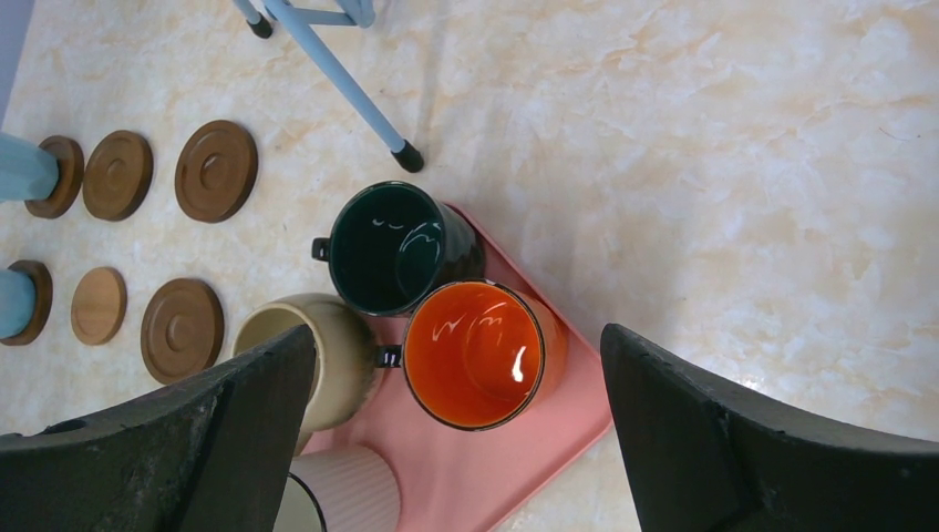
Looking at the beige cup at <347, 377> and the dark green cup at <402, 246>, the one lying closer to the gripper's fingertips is the beige cup.
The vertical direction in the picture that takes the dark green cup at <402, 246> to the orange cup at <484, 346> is down.
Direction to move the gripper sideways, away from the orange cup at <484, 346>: left.
